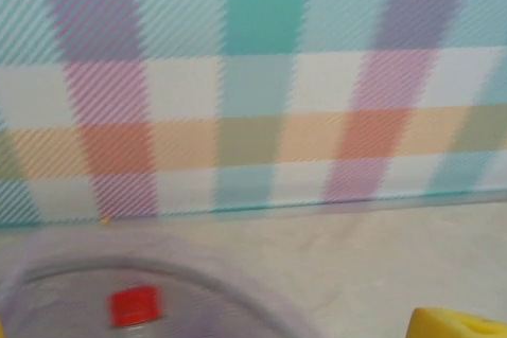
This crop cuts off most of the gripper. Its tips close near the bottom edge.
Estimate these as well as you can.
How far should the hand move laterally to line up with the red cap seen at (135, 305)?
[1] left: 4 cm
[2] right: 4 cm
[1] left: 4 cm
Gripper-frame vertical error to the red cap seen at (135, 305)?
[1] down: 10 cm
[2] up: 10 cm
[1] down: 10 cm
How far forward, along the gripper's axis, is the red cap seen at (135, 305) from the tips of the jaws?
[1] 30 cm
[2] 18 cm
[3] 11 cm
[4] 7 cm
[3] 11 cm
